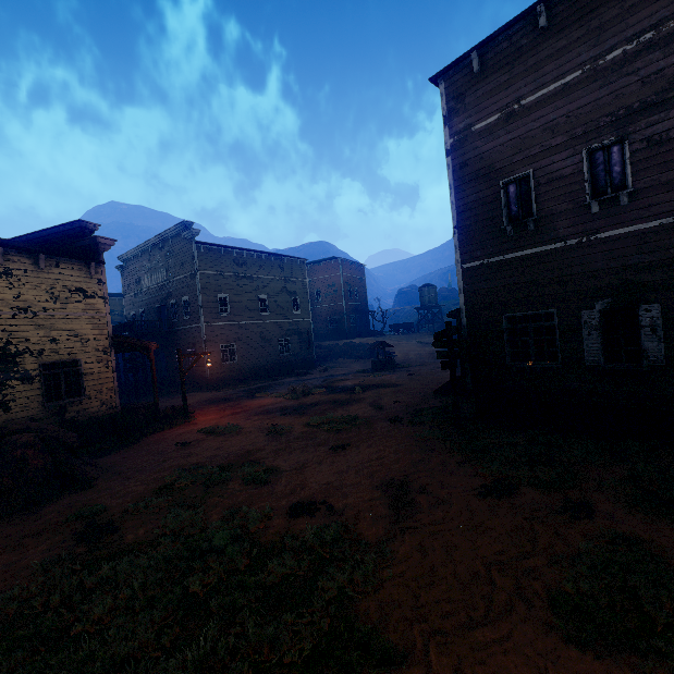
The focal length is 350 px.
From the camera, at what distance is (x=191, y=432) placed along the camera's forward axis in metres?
13.8

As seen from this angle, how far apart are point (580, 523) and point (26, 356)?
15.4 metres

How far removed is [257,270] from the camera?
3070cm

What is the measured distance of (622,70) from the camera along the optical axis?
7887mm

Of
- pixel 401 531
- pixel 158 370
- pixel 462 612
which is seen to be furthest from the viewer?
pixel 158 370

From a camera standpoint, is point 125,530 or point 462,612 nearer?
point 462,612

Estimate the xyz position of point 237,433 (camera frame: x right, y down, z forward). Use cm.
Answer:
(-367, 360, 1291)

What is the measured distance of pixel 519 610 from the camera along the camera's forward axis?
3.84m

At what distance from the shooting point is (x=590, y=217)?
28.0ft

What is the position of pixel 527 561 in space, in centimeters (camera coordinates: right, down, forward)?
(249, 294, 454)

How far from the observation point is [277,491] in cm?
773

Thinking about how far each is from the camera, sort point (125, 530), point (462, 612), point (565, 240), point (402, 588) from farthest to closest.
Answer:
point (565, 240), point (125, 530), point (402, 588), point (462, 612)

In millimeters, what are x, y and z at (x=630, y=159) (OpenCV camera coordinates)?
(6674, -4023, 7889)

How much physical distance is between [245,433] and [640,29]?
1530cm

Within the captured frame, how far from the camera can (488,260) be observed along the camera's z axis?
1049 cm

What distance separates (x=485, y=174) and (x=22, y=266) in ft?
49.7

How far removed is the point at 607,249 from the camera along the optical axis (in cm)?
833

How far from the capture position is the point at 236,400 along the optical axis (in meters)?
20.5

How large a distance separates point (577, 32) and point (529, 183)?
340 cm

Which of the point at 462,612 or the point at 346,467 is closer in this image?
the point at 462,612

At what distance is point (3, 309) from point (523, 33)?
17221mm

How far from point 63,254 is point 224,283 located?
15354 mm

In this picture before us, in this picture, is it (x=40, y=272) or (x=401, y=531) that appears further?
(x=40, y=272)
